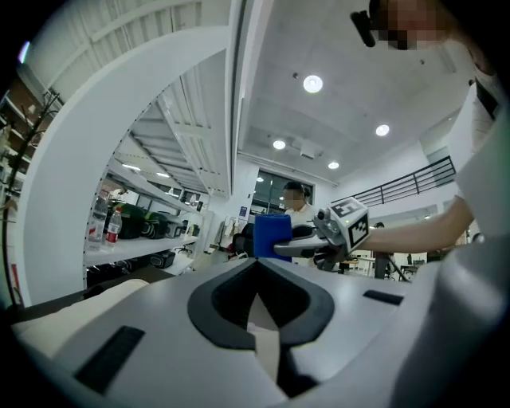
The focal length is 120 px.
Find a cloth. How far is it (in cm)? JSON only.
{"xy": [272, 236], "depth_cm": 21.3}
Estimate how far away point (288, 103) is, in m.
3.852
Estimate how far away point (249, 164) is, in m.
6.212
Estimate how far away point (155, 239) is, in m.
0.935
